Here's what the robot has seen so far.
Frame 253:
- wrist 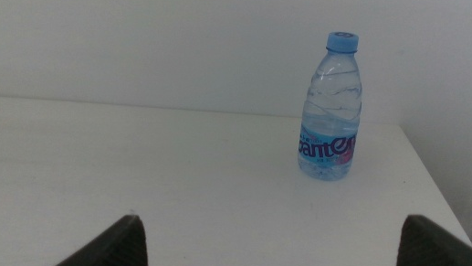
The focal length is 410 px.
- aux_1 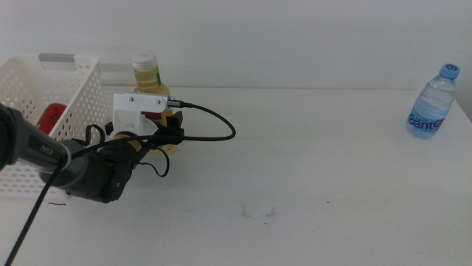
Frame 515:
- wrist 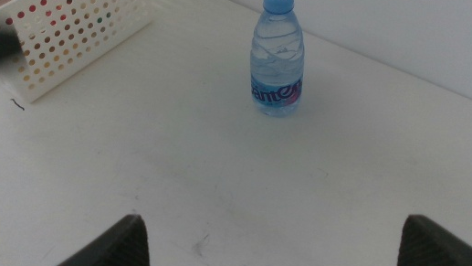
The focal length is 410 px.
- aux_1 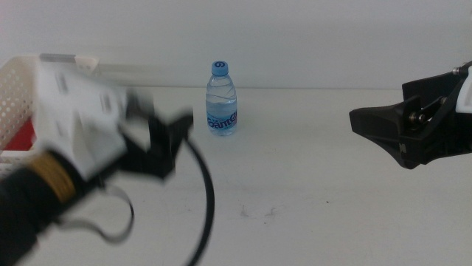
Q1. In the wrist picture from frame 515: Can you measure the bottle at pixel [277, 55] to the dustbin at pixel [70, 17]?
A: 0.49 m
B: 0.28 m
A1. B

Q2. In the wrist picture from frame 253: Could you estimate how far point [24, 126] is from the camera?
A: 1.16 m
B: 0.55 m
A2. B

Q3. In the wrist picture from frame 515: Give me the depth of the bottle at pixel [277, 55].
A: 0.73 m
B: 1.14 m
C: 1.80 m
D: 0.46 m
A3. D

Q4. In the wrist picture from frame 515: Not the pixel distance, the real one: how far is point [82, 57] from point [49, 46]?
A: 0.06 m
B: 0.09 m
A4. A

